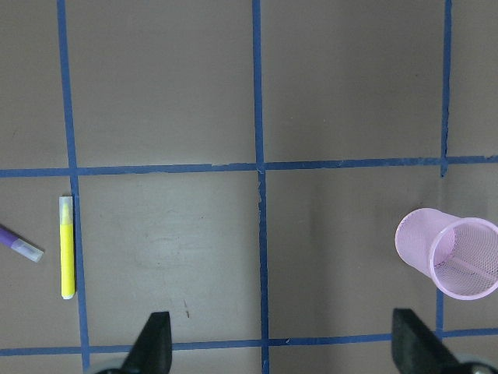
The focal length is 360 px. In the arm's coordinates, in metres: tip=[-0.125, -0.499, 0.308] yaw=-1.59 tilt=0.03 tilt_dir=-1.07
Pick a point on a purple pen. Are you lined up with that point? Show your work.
Purple pen: pixel (9, 238)
Where the gripper would land: (253, 211)
Gap right in the image ≈ -0.313 m
Gap up in the image ≈ -0.031 m
Image right, in the arm's axes = (cos(yaw), sin(yaw)) = (cos(-1.59), sin(-1.59)) = (-0.019, -1.000)
Image up, in the arm's axes = (-sin(yaw), cos(yaw)) = (1.000, -0.019)
Move = gap right × image right + gap up × image up = -0.313 × (-0.019, -1.000) + (-0.031) × (1.000, -0.019) = (-0.025, 0.314) m
Target = tip + move = (-0.125, -0.499) + (-0.025, 0.314) = (-0.150, -0.185) m
Length of the move = √((-0.025)² + 0.314²) = 0.315 m
Lined up (within 0.02 m)? 0.315 ≥ 0.02, so no
